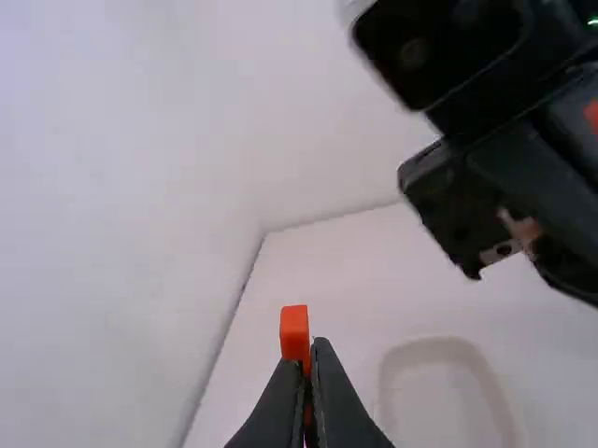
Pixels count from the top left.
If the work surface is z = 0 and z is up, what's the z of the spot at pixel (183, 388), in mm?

Its height is 33 mm.

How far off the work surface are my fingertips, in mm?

I'd estimate 344 mm.

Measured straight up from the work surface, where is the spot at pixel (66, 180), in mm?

Its height is 370 mm.

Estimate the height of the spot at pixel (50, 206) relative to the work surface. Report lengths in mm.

Its height is 353 mm.

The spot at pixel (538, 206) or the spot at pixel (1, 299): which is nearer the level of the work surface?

The spot at pixel (1, 299) is lower.

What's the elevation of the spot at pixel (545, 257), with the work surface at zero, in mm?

It's 327 mm up.

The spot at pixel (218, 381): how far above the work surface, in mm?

It's 0 mm up.

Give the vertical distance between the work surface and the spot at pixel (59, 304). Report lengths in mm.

It's 261 mm up.

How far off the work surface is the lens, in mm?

The camera is at 413 mm.

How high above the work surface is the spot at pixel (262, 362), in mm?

It's 0 mm up.

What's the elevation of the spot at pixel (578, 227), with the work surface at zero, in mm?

It's 357 mm up.

